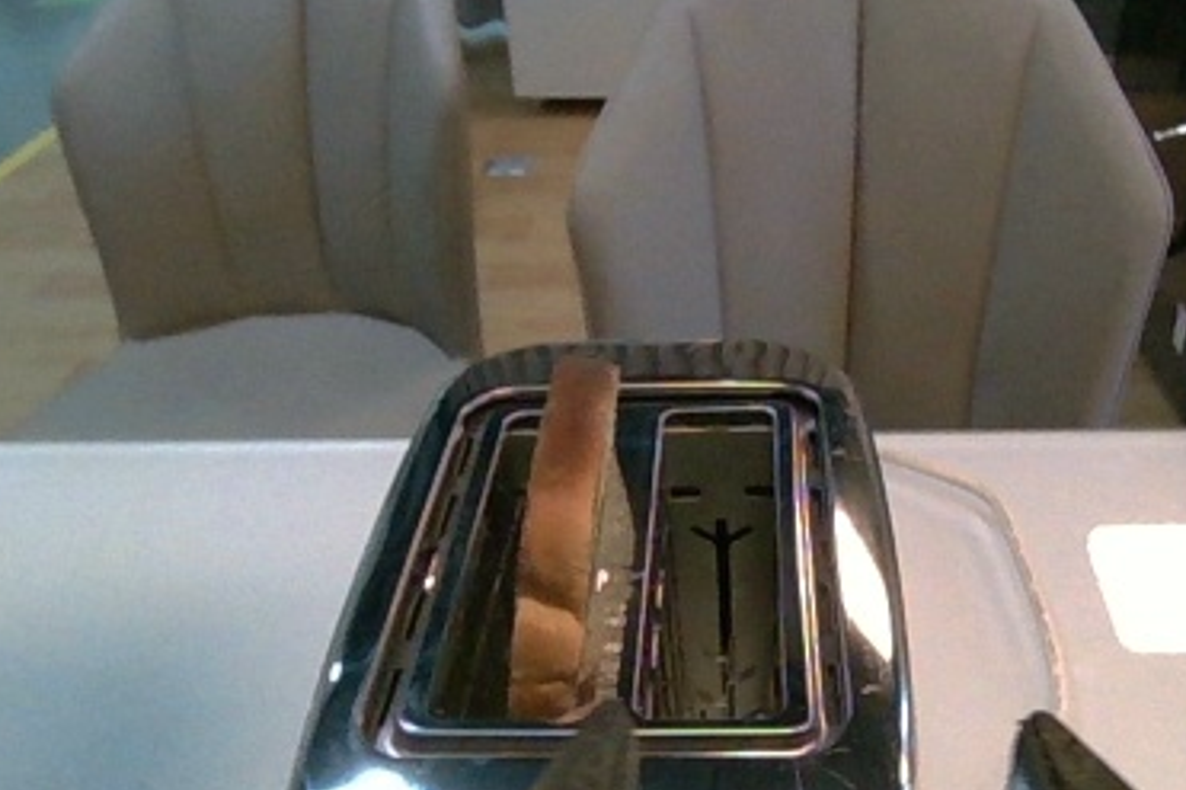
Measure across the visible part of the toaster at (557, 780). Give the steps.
Actual span: about 14.7 cm
Opposite edges: (292, 780), (912, 780)
Span in the image = 912 - 292 = 620 px
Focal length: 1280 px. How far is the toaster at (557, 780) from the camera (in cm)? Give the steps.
Distance = focal length * actual span / span in the image = 1280 * 14.7 / 620 = 30.3 cm
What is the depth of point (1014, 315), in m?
1.122
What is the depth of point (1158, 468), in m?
0.734
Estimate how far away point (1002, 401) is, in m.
1.161
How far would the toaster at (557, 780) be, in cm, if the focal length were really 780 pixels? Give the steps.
Distance = focal length * actual span / span in the image = 780 * 14.7 / 620 = 18.5 cm
